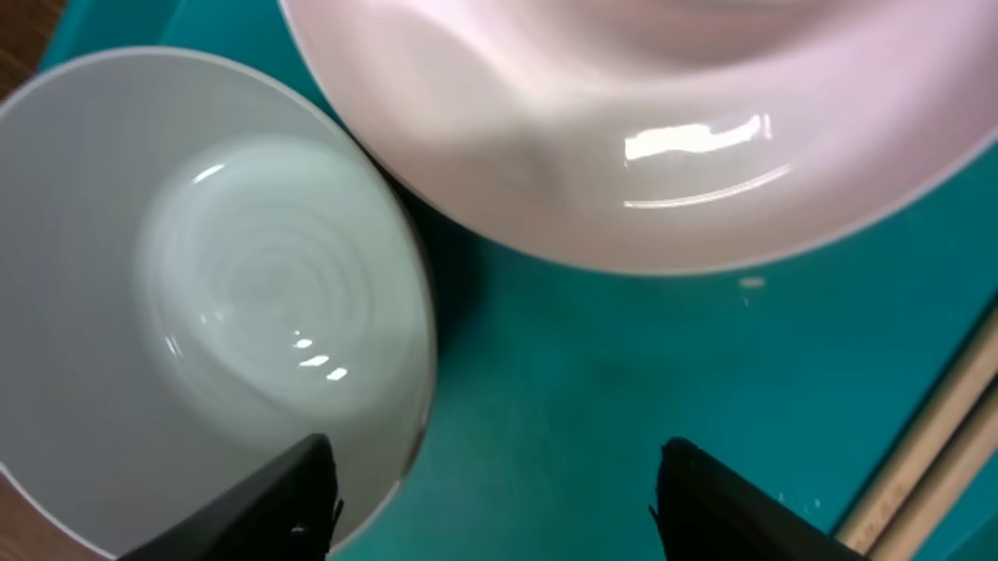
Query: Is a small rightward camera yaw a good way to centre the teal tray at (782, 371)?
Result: yes
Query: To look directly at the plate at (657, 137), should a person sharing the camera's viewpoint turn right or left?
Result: right
